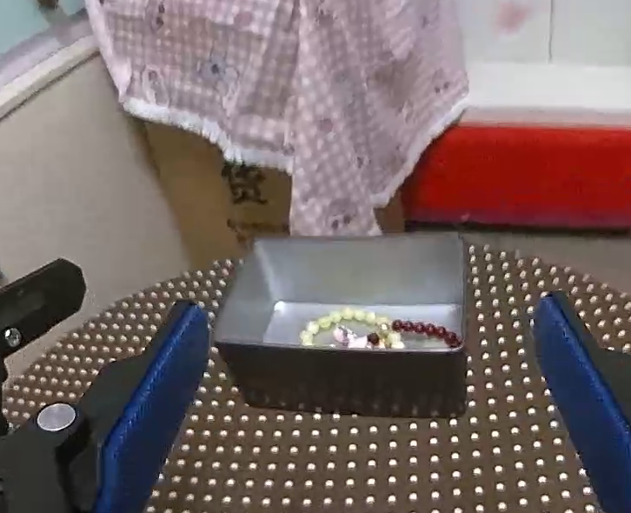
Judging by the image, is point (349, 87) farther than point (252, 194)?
No

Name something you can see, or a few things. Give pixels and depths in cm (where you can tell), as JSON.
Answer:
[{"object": "grey metal tin", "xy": [349, 383], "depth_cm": 30.3}, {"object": "pale green bead bracelet", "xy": [345, 329]}]

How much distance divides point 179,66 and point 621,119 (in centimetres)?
101.8

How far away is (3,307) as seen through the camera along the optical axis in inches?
5.38

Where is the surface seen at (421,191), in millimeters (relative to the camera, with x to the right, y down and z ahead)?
(278, -169, 1392)

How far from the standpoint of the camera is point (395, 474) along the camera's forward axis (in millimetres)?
290

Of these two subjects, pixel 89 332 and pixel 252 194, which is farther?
pixel 252 194

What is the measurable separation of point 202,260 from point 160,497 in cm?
102.5

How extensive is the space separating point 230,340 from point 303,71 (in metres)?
0.592

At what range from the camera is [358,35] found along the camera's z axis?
0.901 m

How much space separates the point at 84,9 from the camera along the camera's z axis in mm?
992

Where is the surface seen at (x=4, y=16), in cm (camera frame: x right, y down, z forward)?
(-59.3, -41.4, 80.7)

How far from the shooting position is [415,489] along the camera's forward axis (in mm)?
280

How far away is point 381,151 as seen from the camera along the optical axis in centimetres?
102.3

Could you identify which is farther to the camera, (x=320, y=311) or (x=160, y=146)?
(x=160, y=146)

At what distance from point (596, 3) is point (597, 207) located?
578 millimetres

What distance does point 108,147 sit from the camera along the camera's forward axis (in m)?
1.012

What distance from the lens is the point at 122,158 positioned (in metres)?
1.056
